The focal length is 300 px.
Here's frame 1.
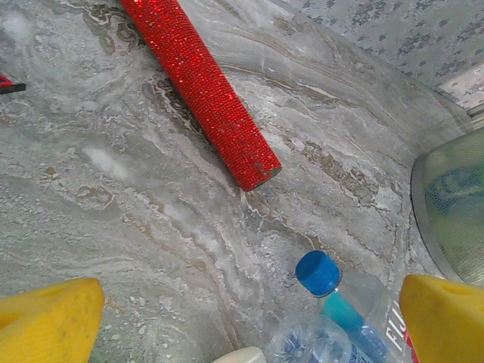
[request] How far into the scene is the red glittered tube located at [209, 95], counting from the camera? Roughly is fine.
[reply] 23 cm
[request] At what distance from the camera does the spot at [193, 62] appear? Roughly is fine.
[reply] 22 cm
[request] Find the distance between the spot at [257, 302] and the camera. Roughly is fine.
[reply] 23 cm
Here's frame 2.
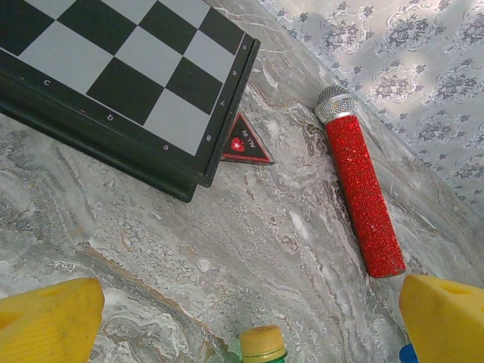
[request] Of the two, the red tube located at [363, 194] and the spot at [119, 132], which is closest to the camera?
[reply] The spot at [119, 132]
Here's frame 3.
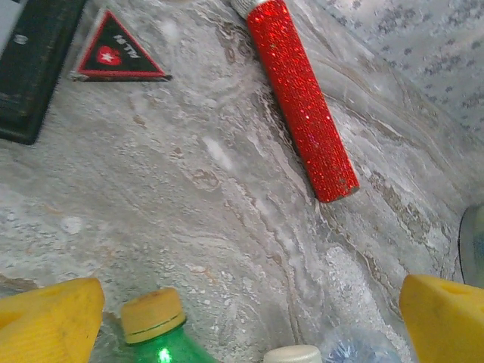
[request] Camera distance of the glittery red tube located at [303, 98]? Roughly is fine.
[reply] 26 cm
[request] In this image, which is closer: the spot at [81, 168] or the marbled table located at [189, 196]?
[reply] The spot at [81, 168]
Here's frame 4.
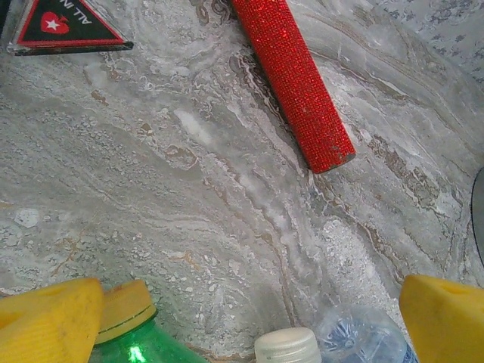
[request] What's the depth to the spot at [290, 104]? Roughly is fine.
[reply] 24 cm
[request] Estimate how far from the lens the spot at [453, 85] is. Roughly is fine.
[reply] 43 cm
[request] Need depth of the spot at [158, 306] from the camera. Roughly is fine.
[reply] 18 cm
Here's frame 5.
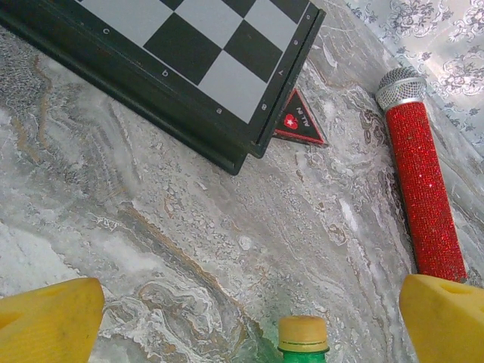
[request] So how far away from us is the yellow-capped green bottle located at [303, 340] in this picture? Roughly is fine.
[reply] 18 cm
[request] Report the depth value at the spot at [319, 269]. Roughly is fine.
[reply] 25 cm
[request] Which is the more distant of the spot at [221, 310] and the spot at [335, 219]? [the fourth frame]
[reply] The spot at [335, 219]
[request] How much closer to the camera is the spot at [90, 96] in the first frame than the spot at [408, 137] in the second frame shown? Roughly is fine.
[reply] 31 cm
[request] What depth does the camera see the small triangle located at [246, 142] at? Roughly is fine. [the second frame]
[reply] 29 cm
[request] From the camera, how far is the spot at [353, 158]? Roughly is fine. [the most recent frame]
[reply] 30 cm
